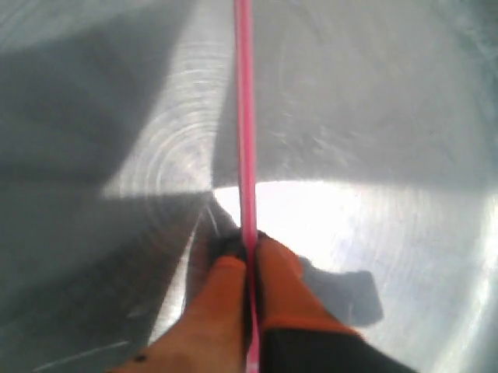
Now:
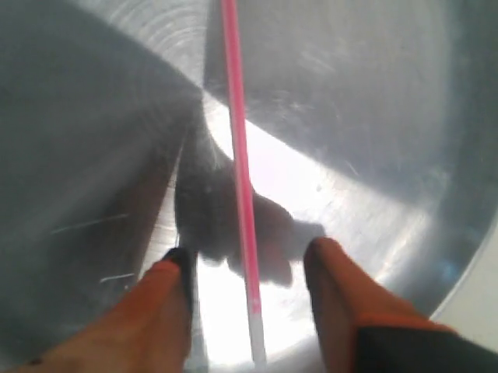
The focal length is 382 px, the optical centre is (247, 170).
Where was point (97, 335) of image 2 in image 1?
on the gripper
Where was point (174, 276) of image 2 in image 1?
on the gripper
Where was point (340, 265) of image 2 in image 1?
on the gripper
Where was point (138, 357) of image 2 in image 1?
on the gripper
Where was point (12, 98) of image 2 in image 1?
out of view
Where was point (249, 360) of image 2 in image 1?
out of view
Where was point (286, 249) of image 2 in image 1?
hidden
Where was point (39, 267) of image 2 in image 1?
out of view
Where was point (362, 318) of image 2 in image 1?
on the gripper
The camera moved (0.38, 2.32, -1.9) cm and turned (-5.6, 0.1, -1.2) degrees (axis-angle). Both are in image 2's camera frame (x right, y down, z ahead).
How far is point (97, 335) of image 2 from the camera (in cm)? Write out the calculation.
Match in image 1: it moves with the camera, so can't triangulate
Depth: about 7.2 cm
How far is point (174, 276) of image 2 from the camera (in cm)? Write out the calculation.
Match in image 1: it moves with the camera, so can't triangulate
Depth: about 9.5 cm
